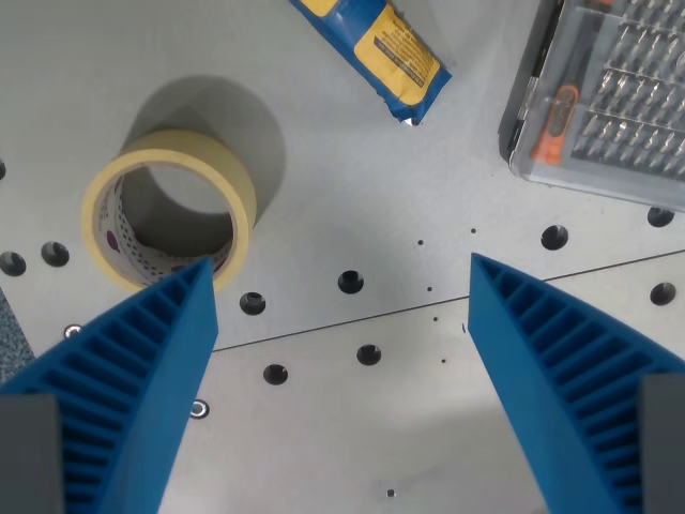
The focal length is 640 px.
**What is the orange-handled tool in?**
The orange-handled tool is in the clear case with the bits.

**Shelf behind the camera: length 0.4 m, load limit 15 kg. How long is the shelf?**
0.4 m

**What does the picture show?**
Blue gripper fingers reach over a grey metal table holding a roll of tape, a blue and yellow packet, and a clear case of screwdriver bits.

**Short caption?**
Gripper above a workbench

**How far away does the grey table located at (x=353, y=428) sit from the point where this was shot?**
49.8 cm.

